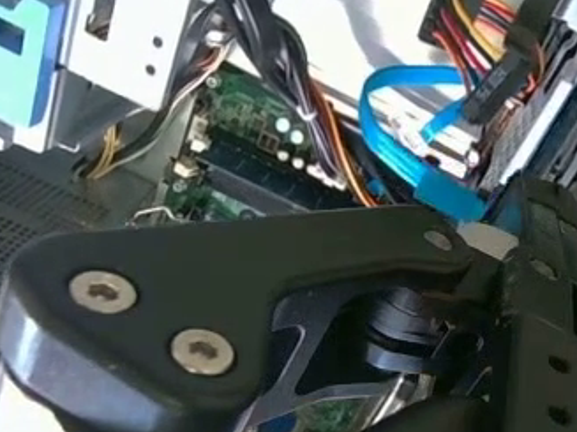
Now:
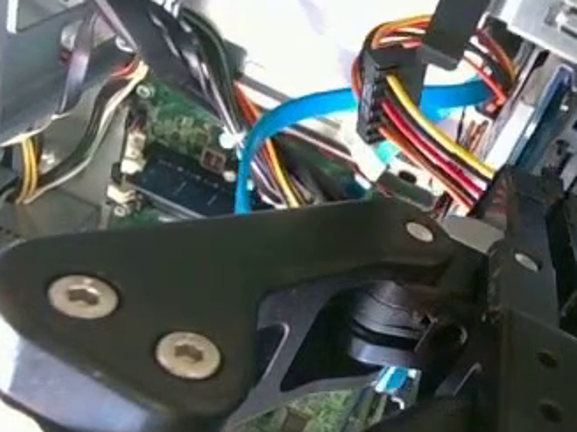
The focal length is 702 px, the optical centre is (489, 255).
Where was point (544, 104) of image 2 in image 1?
[575, 86]
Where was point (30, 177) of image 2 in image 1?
[108, 153]
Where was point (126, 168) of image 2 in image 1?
[195, 146]
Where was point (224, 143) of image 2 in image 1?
[280, 127]
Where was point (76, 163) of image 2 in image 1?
[143, 144]
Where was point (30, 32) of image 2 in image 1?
hidden
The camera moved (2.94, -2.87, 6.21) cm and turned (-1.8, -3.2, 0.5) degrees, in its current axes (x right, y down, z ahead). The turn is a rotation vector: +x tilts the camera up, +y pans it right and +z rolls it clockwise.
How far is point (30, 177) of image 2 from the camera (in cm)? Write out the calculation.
Match in image 1: (108, 153)
Lens distortion: too large to triangulate
Depth ≈ 32.8 cm
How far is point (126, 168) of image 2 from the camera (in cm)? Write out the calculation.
Match in image 1: (195, 146)
Lens distortion: small
Corrected for the turn = (195, 146) rotated by (1.8, 3.2, -0.5) degrees = (238, 128)
Parallax in x = 238 - 126 = 112 px
Pixels from centre = 238 - 489 = -251 px
Depth = (focal length * move right - pixels from centre * move ahead) / parallax = (702 * 2.94 - (-251) * 6.21) / 112 = (2063.88 - (-1558.71)) / 112 = 3622.59 / 112 = 32.3 cm
